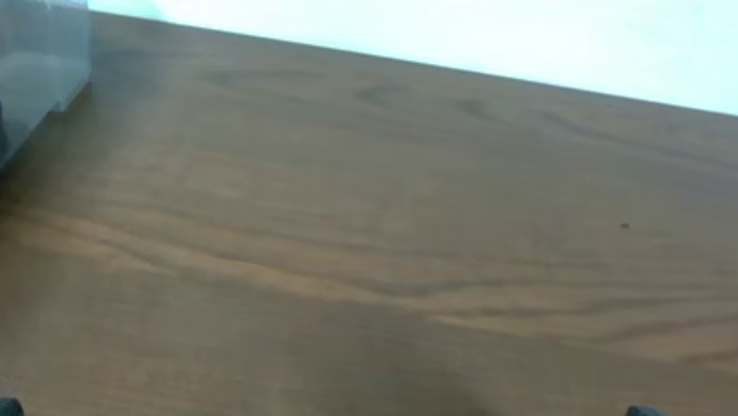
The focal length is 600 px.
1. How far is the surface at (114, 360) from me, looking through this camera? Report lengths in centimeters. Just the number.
27.3
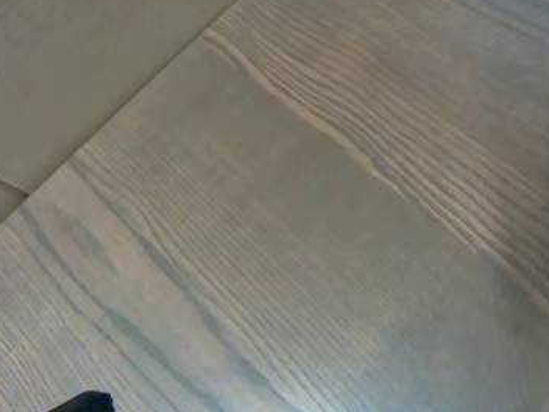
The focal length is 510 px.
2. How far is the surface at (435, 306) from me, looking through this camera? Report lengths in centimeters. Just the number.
38.9
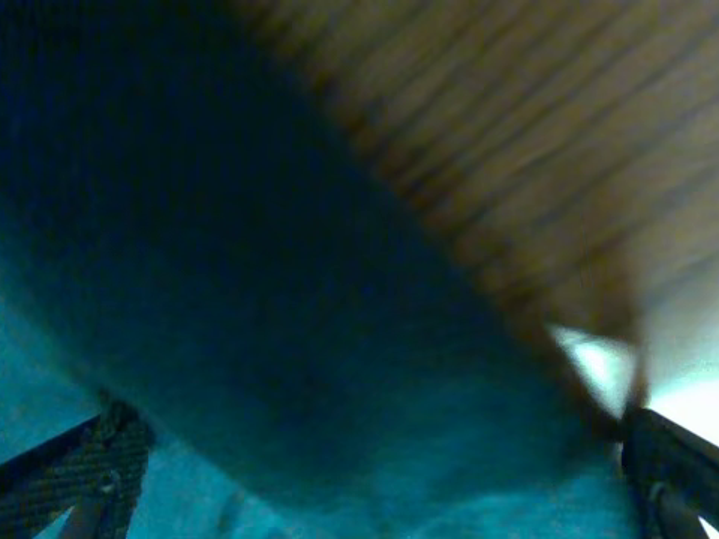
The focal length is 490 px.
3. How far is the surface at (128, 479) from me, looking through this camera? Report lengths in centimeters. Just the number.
9.2
